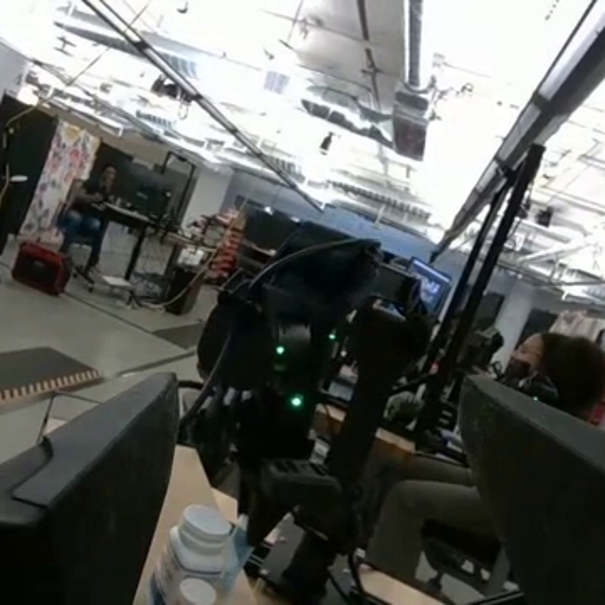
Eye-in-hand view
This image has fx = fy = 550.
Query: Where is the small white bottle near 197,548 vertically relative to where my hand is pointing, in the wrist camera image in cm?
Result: 25 down
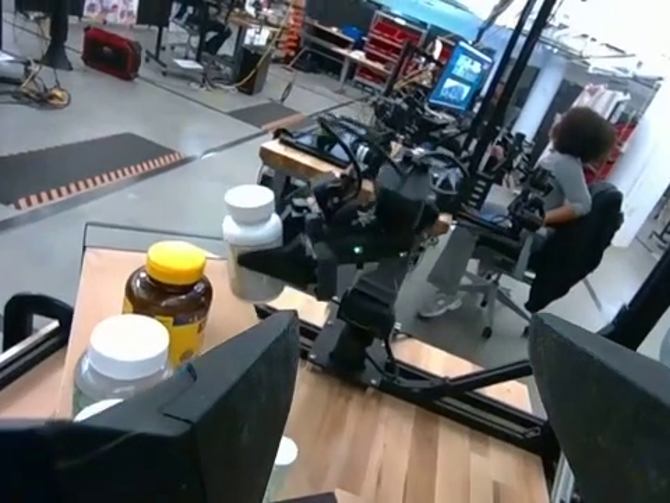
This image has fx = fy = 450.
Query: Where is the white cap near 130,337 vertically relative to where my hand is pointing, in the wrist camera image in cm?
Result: 11 down
